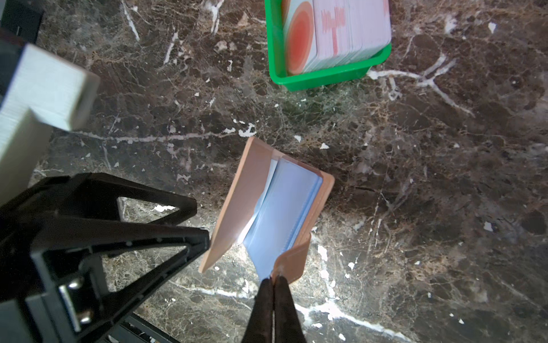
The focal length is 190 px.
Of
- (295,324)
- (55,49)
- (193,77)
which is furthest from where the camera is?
(55,49)

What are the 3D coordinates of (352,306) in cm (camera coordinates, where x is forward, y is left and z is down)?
(18.6, -7.9, 11.7)

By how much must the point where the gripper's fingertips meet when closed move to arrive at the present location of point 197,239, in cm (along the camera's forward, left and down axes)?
(3.8, 5.2, -1.0)

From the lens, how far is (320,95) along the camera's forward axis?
198 mm

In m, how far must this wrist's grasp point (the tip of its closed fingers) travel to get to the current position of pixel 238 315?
0.16

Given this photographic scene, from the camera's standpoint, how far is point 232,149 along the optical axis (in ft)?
0.72

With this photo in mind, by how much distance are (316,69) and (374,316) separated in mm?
218

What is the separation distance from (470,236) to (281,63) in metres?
0.22

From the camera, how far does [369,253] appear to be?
7.25 inches

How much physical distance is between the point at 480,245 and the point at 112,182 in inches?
11.93

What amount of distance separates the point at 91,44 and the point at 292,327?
1.330 ft

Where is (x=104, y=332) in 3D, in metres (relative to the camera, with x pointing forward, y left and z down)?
(0.097, 0.085, 0.074)

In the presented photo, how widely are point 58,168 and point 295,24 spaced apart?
1.235ft

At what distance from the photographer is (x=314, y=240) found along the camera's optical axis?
0.20m

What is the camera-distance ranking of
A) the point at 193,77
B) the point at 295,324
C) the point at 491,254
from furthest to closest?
the point at 193,77, the point at 491,254, the point at 295,324

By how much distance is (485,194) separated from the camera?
0.16 meters

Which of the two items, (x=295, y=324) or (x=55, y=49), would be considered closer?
(x=295, y=324)

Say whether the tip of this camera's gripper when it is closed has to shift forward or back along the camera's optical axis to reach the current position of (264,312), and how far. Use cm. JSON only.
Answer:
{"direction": "back", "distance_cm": 2.5}

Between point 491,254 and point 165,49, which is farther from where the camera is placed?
point 165,49

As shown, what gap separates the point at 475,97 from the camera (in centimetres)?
16.7

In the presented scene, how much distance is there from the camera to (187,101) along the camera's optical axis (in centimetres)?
23.5

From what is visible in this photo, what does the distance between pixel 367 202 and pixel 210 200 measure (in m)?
0.17

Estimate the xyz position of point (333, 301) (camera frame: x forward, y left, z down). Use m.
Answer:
(0.191, -0.062, 0.116)

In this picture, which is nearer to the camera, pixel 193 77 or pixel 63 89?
pixel 63 89

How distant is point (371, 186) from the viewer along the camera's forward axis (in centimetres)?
18.5

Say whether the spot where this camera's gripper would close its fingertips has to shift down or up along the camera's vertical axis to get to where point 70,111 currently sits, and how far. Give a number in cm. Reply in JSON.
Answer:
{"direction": "up", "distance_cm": 7.7}

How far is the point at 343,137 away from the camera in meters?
0.19
